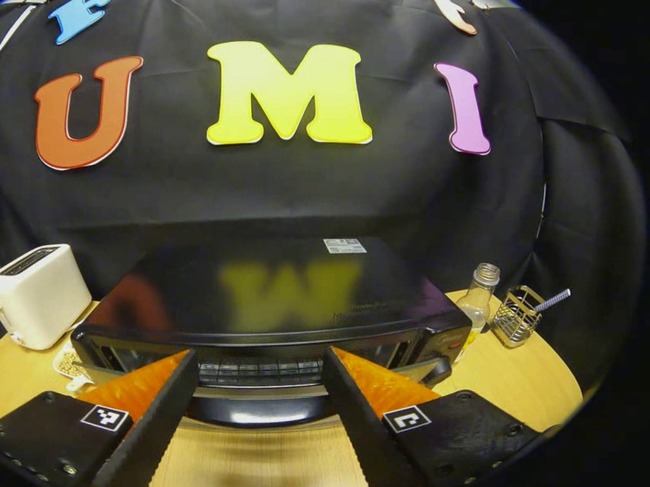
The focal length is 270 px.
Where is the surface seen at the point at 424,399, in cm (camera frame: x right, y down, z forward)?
(4.6, 7.2, 8.8)

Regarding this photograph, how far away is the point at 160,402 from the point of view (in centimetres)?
7.1

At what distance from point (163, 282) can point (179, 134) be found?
0.374 meters

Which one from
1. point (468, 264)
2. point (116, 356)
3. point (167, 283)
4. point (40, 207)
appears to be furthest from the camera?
point (468, 264)

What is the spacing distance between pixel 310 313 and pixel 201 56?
1.877 feet

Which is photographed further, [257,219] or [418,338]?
[257,219]

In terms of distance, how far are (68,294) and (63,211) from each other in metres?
0.232

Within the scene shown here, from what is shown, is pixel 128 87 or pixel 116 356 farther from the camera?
pixel 128 87

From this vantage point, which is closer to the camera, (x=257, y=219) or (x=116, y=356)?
(x=116, y=356)

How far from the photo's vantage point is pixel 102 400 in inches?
2.28

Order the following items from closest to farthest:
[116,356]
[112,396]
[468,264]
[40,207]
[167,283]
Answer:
[112,396]
[116,356]
[167,283]
[40,207]
[468,264]

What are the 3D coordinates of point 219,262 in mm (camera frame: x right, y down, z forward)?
(-107, 22, 252)

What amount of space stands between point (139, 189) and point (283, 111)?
0.337 meters

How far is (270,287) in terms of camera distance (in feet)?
0.691

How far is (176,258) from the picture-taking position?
0.825 ft

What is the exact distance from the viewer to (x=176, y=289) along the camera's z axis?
193 mm

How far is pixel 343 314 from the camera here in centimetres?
18.1

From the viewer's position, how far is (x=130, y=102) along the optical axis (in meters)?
0.355

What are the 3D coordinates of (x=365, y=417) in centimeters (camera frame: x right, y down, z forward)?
(2.0, 7.3, 7.9)

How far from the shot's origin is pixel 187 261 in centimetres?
24.9

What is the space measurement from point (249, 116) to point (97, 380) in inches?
20.04

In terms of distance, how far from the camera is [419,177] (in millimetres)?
559

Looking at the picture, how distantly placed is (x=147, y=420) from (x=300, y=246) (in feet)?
0.871
